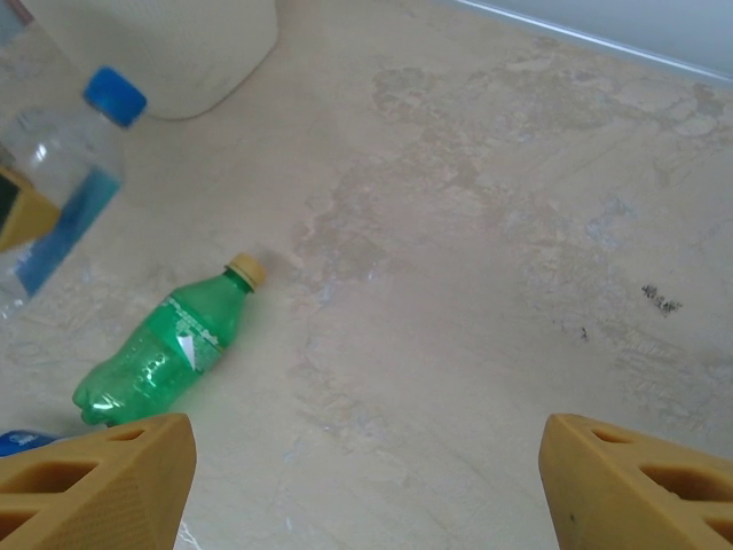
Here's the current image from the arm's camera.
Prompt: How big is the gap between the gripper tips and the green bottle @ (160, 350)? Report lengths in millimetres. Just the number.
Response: 268

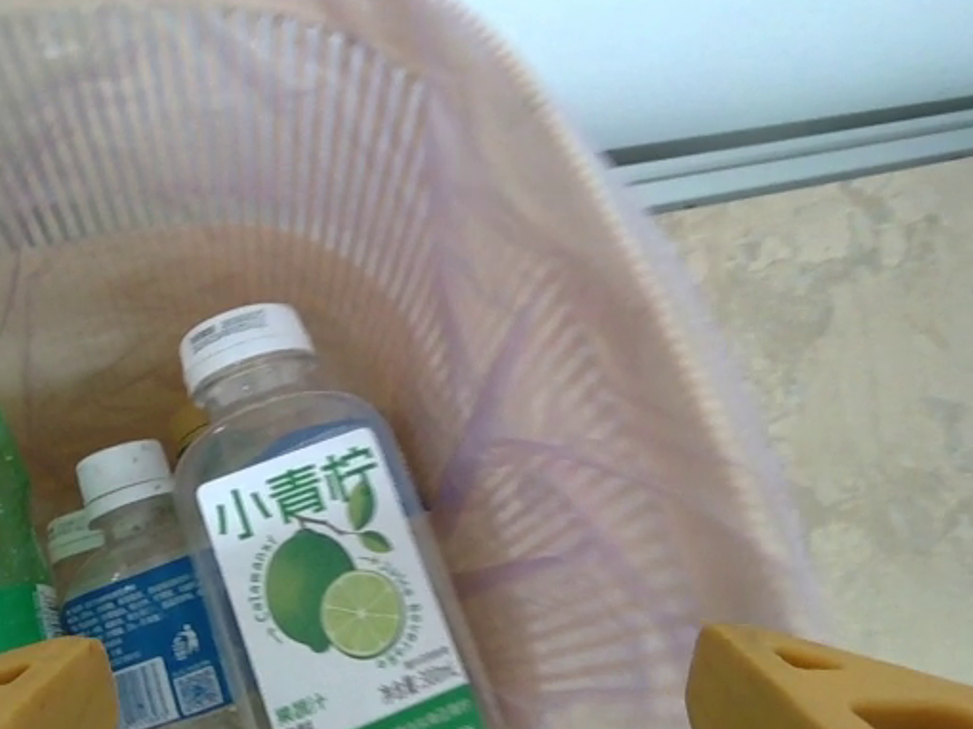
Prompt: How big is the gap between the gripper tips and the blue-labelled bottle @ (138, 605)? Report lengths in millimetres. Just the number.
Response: 153

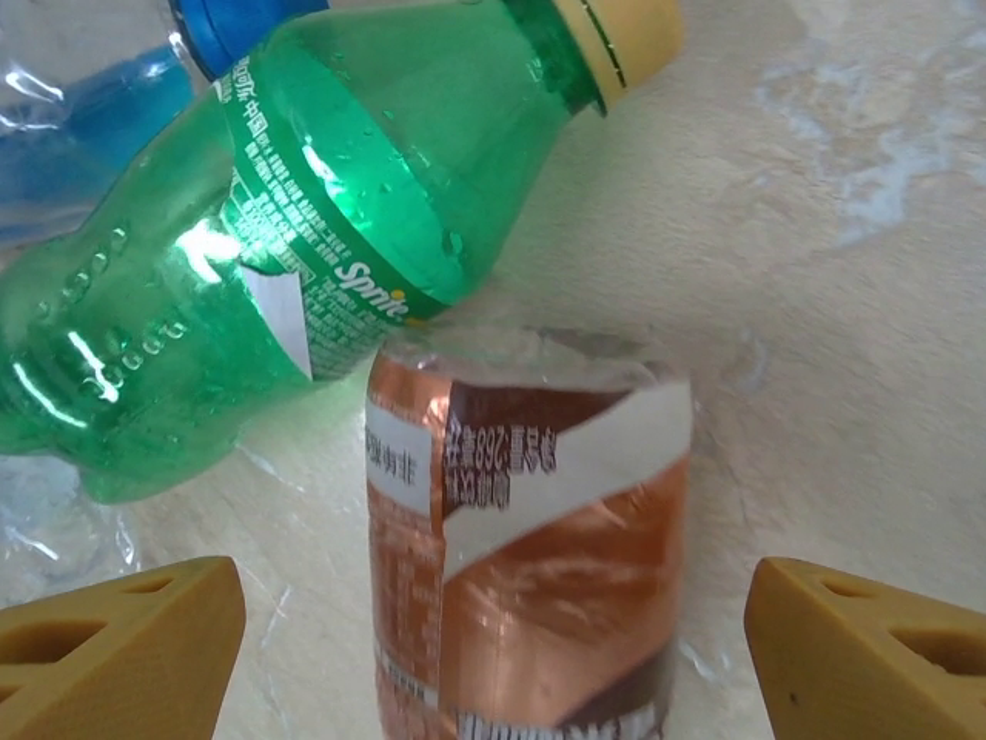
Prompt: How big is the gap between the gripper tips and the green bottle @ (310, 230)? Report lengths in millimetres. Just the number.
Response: 63

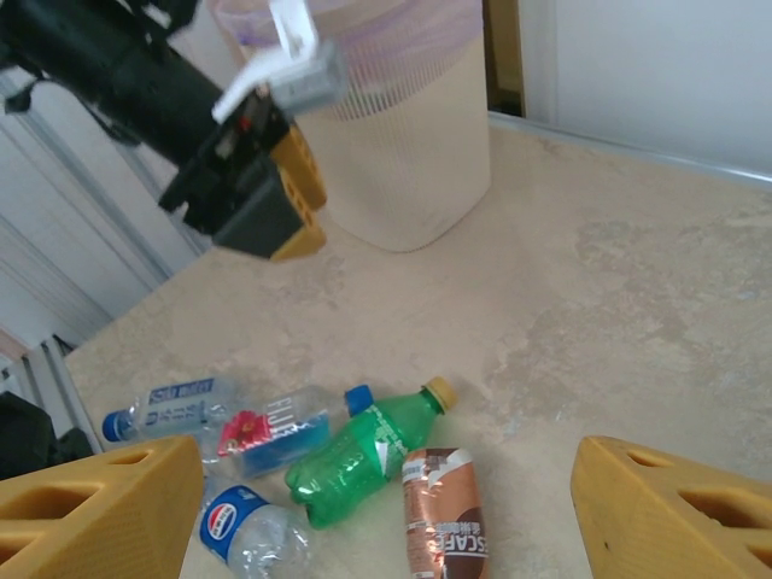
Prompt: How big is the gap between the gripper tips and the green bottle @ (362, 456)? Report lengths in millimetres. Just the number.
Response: 309

